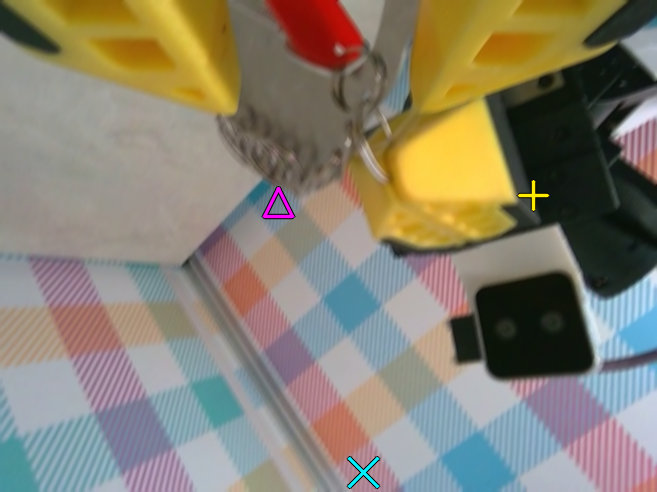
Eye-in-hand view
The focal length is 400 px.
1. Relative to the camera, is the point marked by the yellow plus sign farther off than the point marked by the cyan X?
No
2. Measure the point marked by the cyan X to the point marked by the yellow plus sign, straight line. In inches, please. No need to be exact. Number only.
29
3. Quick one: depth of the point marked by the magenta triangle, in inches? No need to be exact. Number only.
34
